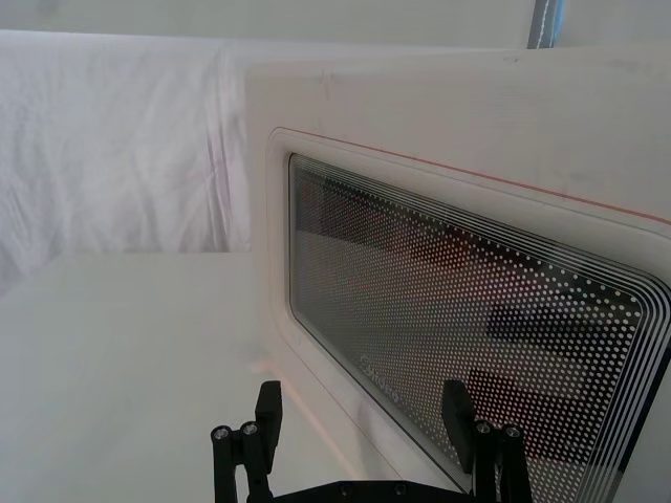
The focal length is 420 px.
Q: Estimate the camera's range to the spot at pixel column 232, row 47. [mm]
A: 601 millimeters
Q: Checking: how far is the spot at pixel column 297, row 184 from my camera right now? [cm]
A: 28 centimeters
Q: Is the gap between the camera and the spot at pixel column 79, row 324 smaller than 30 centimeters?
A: no
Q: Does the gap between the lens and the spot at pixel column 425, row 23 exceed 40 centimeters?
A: yes
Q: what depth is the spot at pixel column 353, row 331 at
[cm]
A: 26 centimeters
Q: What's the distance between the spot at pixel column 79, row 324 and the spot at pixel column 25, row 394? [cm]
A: 10 centimeters
